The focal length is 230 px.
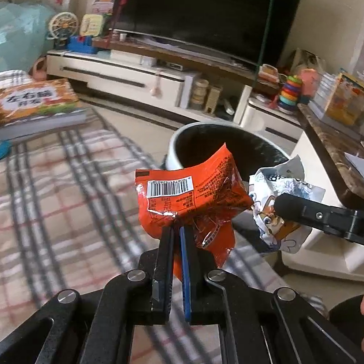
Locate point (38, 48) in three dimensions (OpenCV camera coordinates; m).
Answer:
(-1.108, -1.028, 1.259)

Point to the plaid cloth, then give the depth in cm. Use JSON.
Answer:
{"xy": [39, 208], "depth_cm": 18.7}

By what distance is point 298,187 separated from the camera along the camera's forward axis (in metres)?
0.169

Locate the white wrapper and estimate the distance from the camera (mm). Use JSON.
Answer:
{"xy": [292, 180], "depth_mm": 173}

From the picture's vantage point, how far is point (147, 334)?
0.137 metres

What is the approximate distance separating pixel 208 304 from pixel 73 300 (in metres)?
0.046

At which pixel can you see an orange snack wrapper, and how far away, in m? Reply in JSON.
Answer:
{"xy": [190, 192], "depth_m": 0.127}

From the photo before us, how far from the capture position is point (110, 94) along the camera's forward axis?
57.68 inches

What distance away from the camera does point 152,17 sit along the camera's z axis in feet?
3.997

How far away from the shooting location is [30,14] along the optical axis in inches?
44.26

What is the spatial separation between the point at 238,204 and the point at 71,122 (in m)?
0.276

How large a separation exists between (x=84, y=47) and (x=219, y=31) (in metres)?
0.971

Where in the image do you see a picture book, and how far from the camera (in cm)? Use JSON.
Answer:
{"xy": [33, 108], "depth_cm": 28.2}

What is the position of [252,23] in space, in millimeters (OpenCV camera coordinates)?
(435, -946, 1067)

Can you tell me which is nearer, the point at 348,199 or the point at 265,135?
the point at 348,199

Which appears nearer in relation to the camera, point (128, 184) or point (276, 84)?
point (128, 184)

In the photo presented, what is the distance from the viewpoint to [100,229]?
0.646 feet

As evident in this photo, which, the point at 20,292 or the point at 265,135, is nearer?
the point at 20,292

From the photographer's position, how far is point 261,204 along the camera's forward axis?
17.7 centimetres

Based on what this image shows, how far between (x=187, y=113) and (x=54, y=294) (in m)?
1.354

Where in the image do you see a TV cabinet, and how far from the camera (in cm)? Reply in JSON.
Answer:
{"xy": [149, 81], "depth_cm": 131.6}

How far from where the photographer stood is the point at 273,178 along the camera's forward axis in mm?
184

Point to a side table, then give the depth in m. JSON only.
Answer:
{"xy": [336, 161], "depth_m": 0.563}
